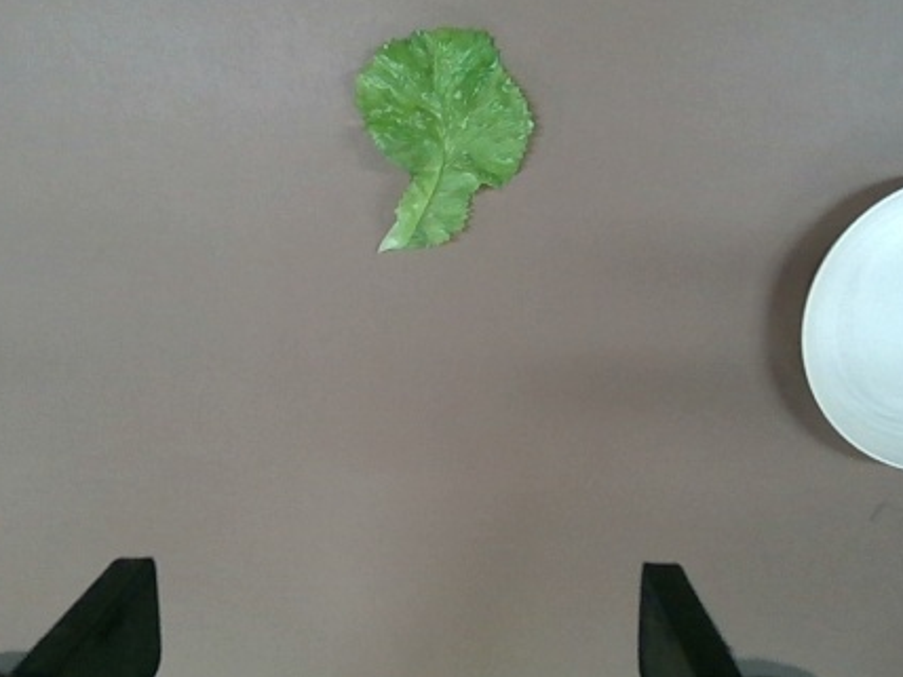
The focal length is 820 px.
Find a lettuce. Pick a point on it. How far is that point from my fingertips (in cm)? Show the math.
Where the fingertips would meet: at (398, 609), depth ≈ 16.4 cm
Lettuce: at (446, 110), depth ≈ 59.0 cm
Forward = object depth − fingertip depth = 59.0 − 16.4 = 42.6 cm
Right of the fingertips ≈ 0.8 cm
Down from the fingertips ≈ -19.9 cm
Distance = √(forward² + right² + down²) = √(42.6² + 0.8² + (-19.9)²) = 47.0 cm
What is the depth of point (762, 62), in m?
0.582
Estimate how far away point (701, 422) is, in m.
0.637
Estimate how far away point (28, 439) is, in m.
0.660
